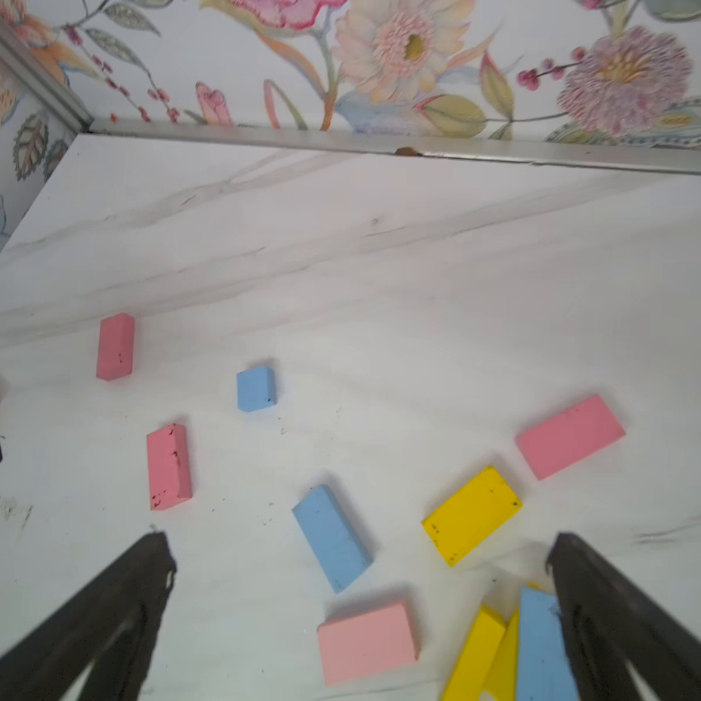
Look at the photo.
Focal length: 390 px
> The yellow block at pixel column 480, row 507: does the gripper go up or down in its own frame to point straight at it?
down
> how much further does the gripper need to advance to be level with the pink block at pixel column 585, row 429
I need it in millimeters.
approx. 143 millimeters
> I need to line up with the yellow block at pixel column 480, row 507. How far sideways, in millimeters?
right: 80 millimeters
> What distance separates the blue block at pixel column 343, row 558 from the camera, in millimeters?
approx. 266 millimeters
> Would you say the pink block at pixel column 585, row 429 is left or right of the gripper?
right
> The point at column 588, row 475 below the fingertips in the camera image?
no
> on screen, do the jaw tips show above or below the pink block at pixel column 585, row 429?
below
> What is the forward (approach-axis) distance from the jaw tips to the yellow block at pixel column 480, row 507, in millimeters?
approx. 120 millimeters
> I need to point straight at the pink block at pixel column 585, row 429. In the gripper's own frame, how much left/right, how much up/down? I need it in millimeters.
right: 149 millimeters and down: 77 millimeters
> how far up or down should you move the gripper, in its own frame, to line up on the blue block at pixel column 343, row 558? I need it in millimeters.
down: 157 millimeters
